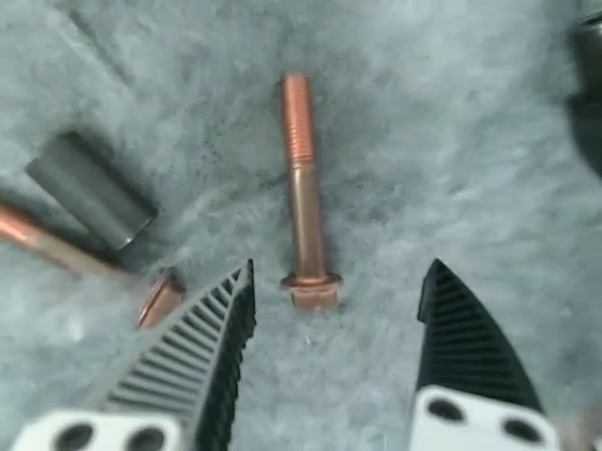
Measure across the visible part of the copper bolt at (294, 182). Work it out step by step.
True size ≈ 6.8 cm
Endpoints: (280, 90), (315, 307)
Size in pixels = √((315 - 280)² + (307 - 90)²) = 220 px
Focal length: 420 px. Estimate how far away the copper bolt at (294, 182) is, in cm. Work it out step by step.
Depth = focal length · true size / size in pixels = 420 · 6.8 / 220 = 13.0 cm
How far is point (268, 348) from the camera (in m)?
0.145
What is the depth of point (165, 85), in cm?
12.8
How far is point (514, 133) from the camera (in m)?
0.136
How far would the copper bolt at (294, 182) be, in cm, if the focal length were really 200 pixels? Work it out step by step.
Depth = focal length · true size / size in pixels = 200 · 6.8 / 220 = 6.2 cm
